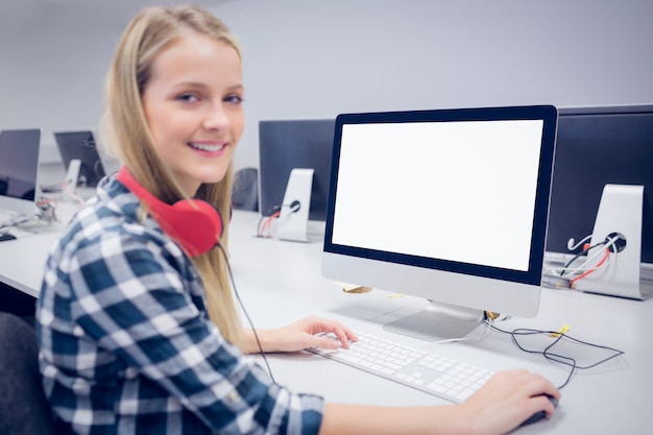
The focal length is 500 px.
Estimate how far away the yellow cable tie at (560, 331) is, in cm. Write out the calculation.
Opposite edges: (551, 337), (569, 325)
True span ≈ 4.5 cm
Span in the image = √((569 - 551)² + (337 - 325)²) = 22 px
Depth = focal length · true span / span in the image = 500 · 4.5 / 22 = 102.3 cm
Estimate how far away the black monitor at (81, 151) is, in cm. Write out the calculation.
Opposite edges: (72, 131), (90, 187)
True span ≈ 33.8 cm
Span in the image = √((90 - 72)² + (187 - 131)²) = 59 px
Depth = focal length · true span / span in the image = 500 · 33.8 / 59 = 286.4 cm
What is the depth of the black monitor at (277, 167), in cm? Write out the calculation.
Opposite edges: (311, 120), (311, 220)
True span ≈ 37.6 cm
Span in the image = 220 - 120 = 100 px
Depth = focal length · true span / span in the image = 500 · 37.6 / 100 = 188.0 cm
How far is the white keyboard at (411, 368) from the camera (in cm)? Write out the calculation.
Opposite edges: (308, 349), (471, 395)
True span ≈ 29.2 cm
Span in the image = √((471 - 308)² + (395 - 349)²) = 169 px
Depth = focal length · true span / span in the image = 500 · 29.2 / 169 = 86.4 cm
